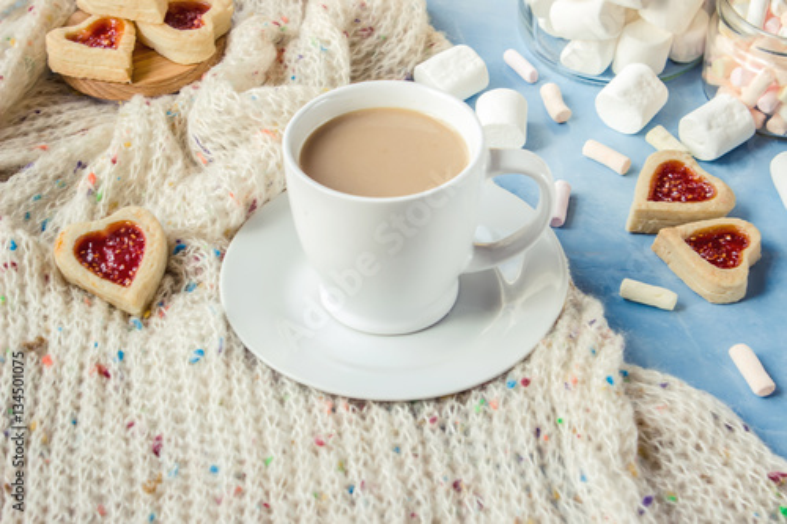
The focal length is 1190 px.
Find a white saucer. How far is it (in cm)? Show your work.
Position in the image: (394, 359)
Opposite edges: (227, 312), (557, 312)
Size in pixels = 557 − 227 = 330 px
Real size ≈ 13.9 cm
Distance = focal length × real size / size in pixels = 1190 × 13.9 / 330 = 50.1 cm
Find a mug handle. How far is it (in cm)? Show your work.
Position in the image: (534, 225)
Opposite edges: (499, 263), (532, 153)
Size in pixels = √((532 − 499)² + (263 − 153)²) = 115 px
Real size ≈ 4.8 cm
Distance = focal length × real size / size in pixels = 1190 × 4.8 / 115 = 49.7 cm
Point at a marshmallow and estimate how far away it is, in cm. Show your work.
Position in the image: (716, 128)
Opposite edges: (683, 142), (748, 112)
Size in pixels = √((748 − 683)² + (142 − 112)²) = 72 px
Real size ≈ 3.6 cm
Distance = focal length × real size / size in pixels = 1190 × 3.6 / 72 = 59.5 cm
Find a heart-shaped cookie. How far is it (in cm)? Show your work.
Position in the image: (115, 257)
Opposite edges: (55, 247), (166, 265)
Size in pixels = √((166 − 55)² + (265 − 247)²) = 112 px
Real size ≈ 5.0 cm
Distance = focal length × real size / size in pixels = 1190 × 5.0 / 112 = 53.1 cm
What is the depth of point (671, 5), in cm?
61.1
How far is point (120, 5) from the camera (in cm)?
62.0
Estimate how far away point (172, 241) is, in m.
0.541
